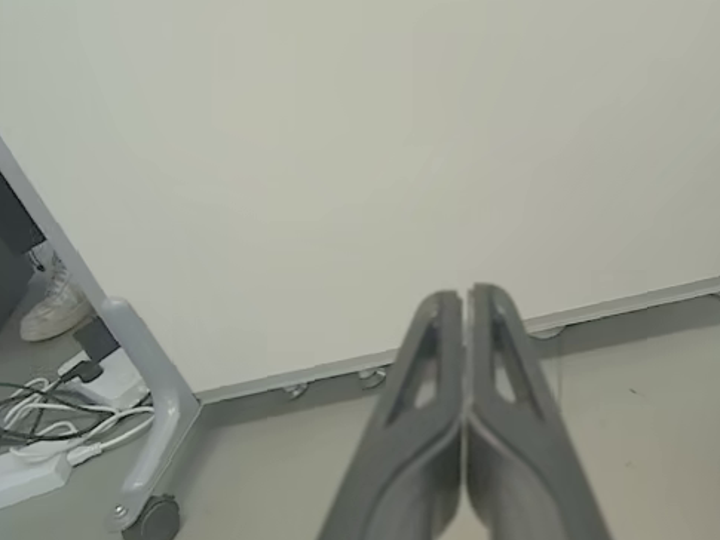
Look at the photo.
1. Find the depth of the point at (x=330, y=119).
Approximately 73.0 cm.
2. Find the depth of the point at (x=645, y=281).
Approximately 77.4 cm.
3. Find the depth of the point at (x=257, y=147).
Approximately 76.2 cm.
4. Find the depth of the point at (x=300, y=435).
Approximately 94.4 cm.
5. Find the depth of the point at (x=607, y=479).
Approximately 68.6 cm.
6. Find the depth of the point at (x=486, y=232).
Approximately 77.5 cm.
